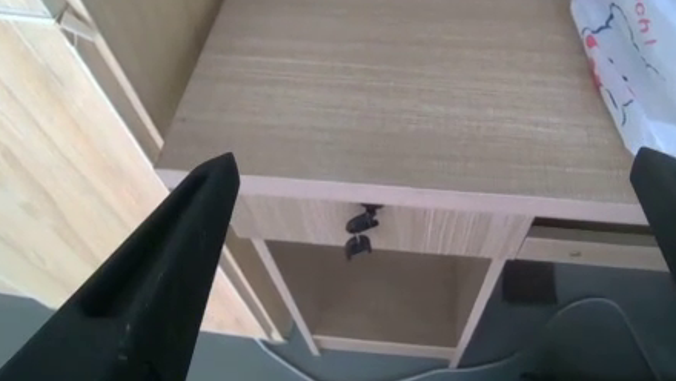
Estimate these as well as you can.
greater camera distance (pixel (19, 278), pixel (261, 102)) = pixel (19, 278)
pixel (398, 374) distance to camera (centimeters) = 93.7
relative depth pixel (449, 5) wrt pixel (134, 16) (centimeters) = 7.8
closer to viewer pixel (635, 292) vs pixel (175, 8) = pixel (175, 8)
